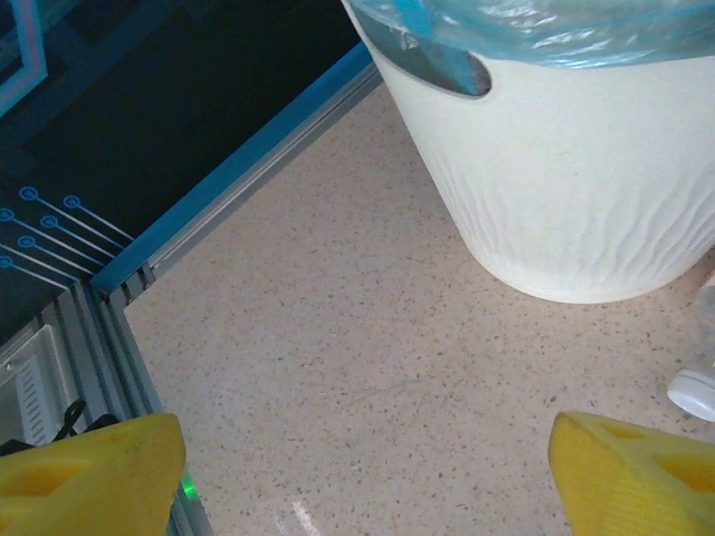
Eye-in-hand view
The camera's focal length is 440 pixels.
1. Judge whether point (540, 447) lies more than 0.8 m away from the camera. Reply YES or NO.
NO
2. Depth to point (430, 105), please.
~0.194 m
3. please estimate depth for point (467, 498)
~0.326 m
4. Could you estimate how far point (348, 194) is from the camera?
~0.487 m
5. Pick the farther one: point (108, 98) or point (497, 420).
Point (108, 98)
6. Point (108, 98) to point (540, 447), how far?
~0.543 m
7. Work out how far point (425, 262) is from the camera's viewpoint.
~0.420 m
